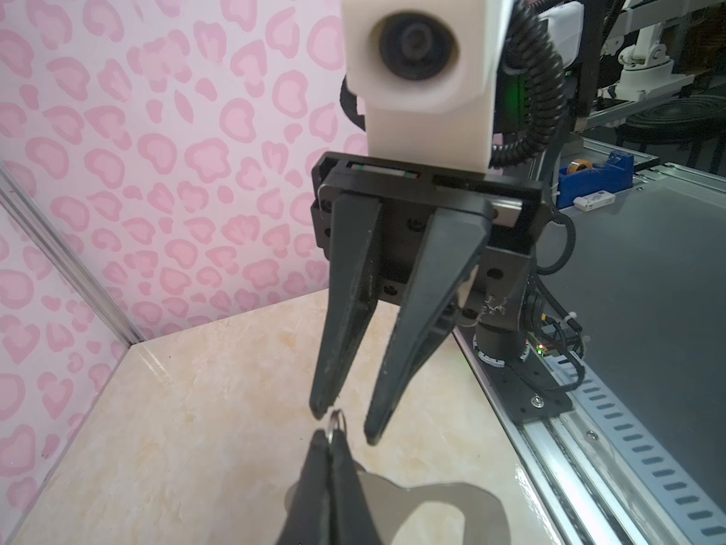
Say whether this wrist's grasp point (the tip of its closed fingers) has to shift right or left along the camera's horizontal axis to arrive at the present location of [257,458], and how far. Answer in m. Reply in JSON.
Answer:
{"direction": "left", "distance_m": 0.138}

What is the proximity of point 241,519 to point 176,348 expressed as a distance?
409 mm

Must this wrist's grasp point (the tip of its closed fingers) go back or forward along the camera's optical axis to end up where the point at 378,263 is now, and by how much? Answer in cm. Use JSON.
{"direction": "forward", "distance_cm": 5.6}

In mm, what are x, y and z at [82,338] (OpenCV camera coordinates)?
(-616, 136, 596)

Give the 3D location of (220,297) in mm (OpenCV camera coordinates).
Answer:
(-360, 59, 728)

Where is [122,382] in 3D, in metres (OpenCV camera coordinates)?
(-0.513, 0.219, 0.591)

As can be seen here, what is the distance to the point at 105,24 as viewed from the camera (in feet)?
1.463

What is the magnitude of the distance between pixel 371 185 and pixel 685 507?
1.345 ft

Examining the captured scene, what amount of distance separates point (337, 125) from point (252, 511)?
600 mm

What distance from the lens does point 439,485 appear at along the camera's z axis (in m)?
0.357

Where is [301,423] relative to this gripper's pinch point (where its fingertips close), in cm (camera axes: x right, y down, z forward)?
(-8.1, 15.9, 35.0)

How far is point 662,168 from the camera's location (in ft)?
2.438

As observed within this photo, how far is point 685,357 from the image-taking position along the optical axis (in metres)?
0.419

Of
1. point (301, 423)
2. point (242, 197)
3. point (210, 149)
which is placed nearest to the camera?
point (301, 423)

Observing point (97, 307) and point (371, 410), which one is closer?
point (371, 410)

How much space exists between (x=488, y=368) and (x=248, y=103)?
57.4cm

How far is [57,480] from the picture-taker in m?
0.443

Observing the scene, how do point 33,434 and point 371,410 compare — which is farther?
point 33,434

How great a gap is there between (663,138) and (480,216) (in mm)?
1526

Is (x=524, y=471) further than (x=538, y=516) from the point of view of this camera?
Yes

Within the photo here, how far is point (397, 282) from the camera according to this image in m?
0.159

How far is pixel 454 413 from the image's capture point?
0.418 meters

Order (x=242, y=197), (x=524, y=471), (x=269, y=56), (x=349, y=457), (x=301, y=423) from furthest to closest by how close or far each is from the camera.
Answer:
(x=242, y=197), (x=269, y=56), (x=301, y=423), (x=524, y=471), (x=349, y=457)

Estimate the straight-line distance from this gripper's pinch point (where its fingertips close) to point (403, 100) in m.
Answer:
0.103

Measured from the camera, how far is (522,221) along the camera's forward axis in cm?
13.3

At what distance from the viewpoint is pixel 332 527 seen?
6.3cm

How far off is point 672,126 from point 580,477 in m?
1.342
